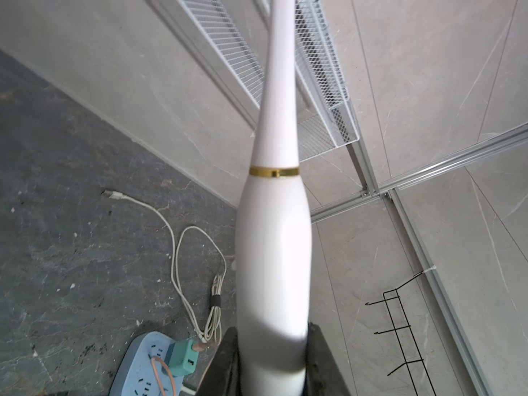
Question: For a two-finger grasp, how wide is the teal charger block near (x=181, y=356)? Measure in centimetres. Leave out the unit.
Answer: 4.4

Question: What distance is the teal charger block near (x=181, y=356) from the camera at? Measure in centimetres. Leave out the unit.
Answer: 35.8

